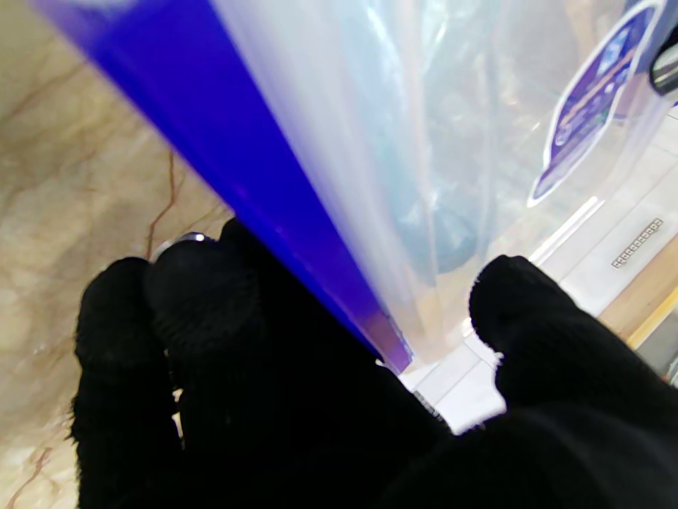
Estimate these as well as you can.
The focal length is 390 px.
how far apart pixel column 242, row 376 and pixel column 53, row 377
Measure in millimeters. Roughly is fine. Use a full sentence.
Pixel column 242, row 376 and pixel column 53, row 377 sit about 111 mm from each other.
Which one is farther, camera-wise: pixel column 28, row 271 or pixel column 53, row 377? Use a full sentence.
Of the pair pixel column 28, row 271 and pixel column 53, row 377, the one farther out is pixel column 53, row 377.
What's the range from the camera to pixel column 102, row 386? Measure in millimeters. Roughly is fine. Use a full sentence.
Pixel column 102, row 386 is at a depth of 80 mm.
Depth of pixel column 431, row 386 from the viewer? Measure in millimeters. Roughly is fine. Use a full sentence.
The camera is separated from pixel column 431, row 386 by 428 mm.
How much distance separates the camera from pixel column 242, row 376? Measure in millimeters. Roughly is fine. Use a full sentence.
Pixel column 242, row 376 lies at roughly 73 mm from the camera.
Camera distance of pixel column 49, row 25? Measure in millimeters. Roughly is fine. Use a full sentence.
The photo places pixel column 49, row 25 at a depth of 74 mm.
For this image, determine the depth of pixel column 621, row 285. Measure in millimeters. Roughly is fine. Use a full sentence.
The scene depth at pixel column 621, row 285 is 436 mm.
